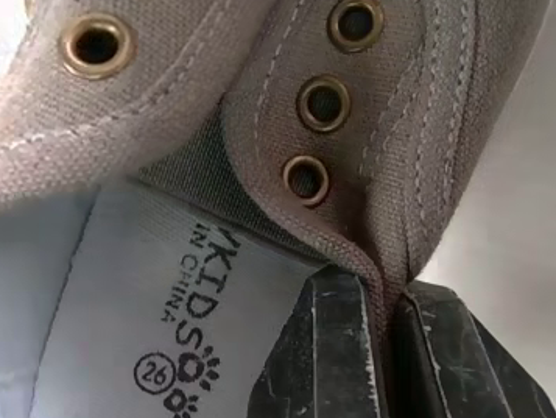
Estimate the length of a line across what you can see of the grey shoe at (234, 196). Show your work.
True size ≈ 6.1 cm
Edge pixels: (0, 87), (410, 278)
Size in pixels = √((410 - 0)² + (278 - 87)²) = 452 px
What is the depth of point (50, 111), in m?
0.073
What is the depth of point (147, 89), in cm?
7.7
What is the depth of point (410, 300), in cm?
8.6
